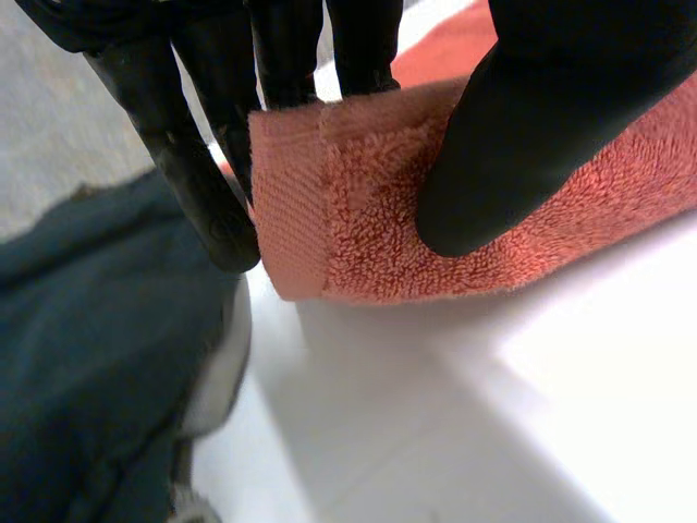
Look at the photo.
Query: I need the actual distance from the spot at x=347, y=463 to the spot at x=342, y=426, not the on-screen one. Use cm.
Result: 1.6
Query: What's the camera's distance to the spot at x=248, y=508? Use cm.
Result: 17.3
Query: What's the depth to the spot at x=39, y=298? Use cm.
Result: 20.3
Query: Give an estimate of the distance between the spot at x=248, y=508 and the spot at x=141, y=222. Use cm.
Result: 16.6
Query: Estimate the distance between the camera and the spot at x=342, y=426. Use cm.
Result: 18.5
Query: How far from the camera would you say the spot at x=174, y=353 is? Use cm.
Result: 18.9
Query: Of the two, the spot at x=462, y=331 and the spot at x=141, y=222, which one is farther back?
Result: spot at x=141, y=222
